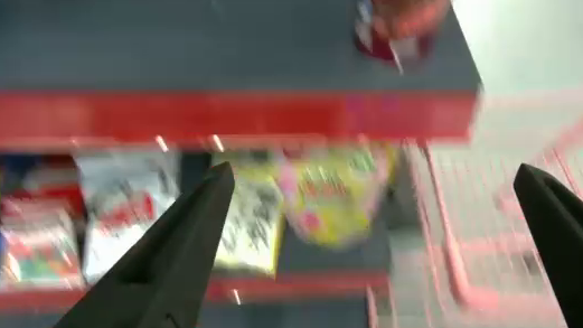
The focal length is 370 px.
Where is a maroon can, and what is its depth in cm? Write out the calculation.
Position in the image: (402, 10)
Endpoints: (356, 28), (436, 28)
Size in the image = 436 - 356 = 80 px
True size: about 5.9 cm
Distance from the camera = focal length * true size / size in the image = 370 * 5.9 / 80 = 27.3 cm
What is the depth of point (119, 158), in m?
0.642
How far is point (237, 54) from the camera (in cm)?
28.4
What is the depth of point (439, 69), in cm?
29.2
